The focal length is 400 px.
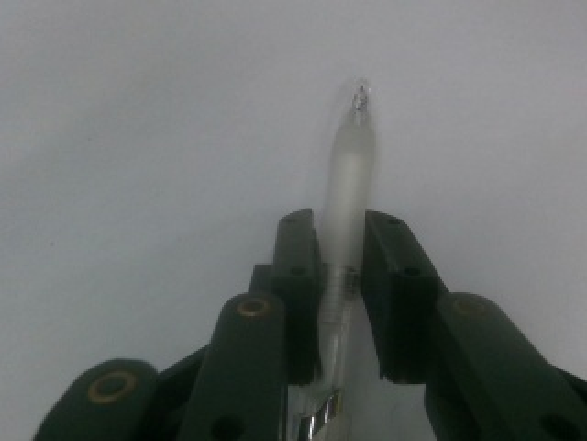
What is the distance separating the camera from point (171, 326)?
0.358 ft

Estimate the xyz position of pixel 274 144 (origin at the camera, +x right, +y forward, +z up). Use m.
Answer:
(-0.006, 0.118, 0.023)

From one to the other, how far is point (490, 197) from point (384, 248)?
58mm

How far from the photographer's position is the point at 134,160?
0.12 meters

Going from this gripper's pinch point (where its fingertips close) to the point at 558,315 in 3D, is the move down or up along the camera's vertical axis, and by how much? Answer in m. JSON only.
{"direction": "down", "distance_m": 0.020}

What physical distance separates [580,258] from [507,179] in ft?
0.10

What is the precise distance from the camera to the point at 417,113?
122 millimetres

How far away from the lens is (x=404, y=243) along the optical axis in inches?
3.26

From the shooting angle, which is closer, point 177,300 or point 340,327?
point 340,327

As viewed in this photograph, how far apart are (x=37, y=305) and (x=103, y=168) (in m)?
0.04

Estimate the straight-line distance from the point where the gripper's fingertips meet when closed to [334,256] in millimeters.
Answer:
21

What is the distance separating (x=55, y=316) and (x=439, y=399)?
98 mm

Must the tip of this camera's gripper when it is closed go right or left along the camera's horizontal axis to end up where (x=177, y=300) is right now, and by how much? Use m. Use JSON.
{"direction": "left", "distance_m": 0.044}

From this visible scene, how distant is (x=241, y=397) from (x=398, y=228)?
0.05m

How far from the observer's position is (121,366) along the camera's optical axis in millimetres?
62

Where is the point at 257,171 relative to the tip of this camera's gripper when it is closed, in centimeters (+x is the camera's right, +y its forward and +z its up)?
(-2.2, 0.3, 2.2)

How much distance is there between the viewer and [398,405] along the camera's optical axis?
0.358ft

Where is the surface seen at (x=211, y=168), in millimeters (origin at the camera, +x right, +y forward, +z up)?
(-24, 116, 15)

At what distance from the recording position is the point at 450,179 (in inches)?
4.69

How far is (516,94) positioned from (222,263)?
0.345 feet

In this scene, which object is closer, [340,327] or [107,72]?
[340,327]

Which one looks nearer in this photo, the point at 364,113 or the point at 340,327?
the point at 340,327

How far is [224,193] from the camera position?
11.5cm

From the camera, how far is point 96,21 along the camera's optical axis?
0.12 meters

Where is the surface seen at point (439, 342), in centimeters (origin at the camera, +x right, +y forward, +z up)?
(2.5, 6.8, -2.1)
